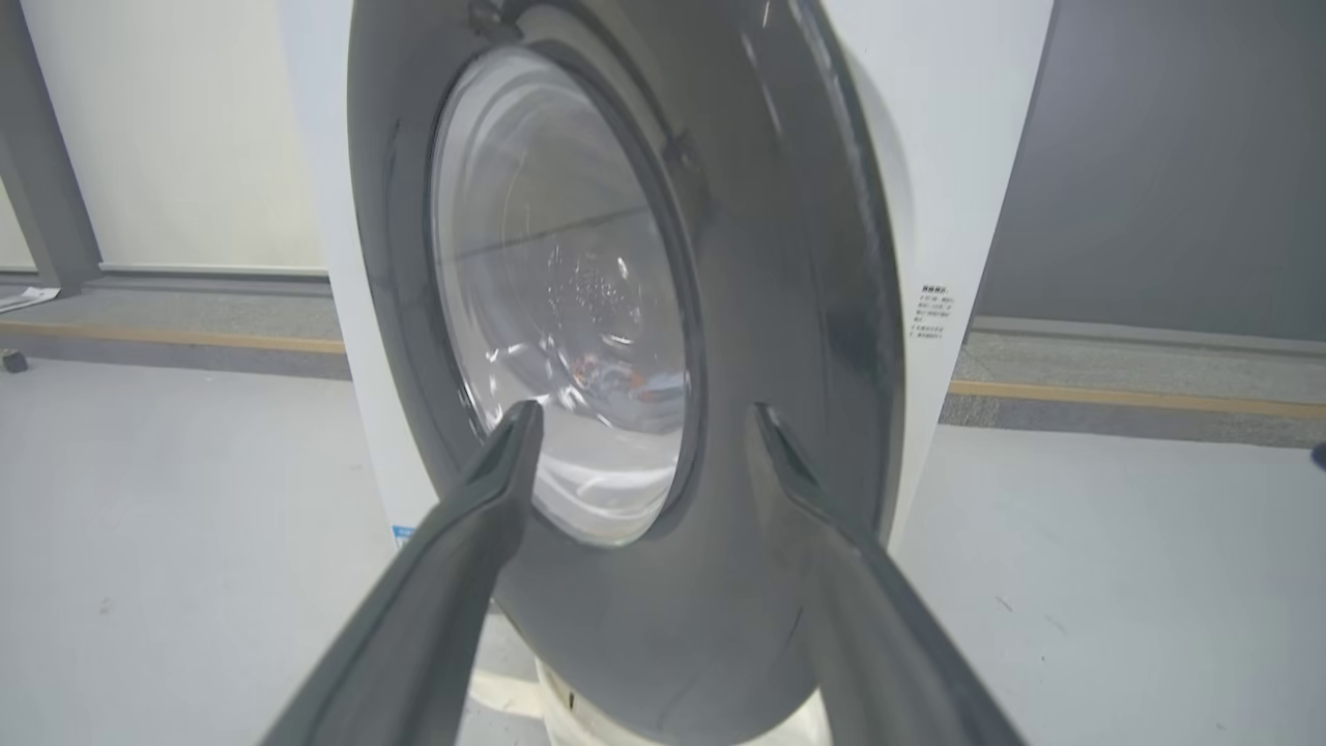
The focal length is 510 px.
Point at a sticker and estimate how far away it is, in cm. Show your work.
Location: (932, 314)
Endpoints: (926, 337), (941, 285)
Apparent span = sqrt((941 - 926)^2 + (337 - 285)^2) = 54 px
Real span ≈ 4.7 cm
Distance = focal length * real span / apparent span = 510 * 4.7 / 54 = 44.4 cm
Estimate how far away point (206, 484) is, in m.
0.951
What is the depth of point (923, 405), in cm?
47.3
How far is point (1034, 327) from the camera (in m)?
1.348
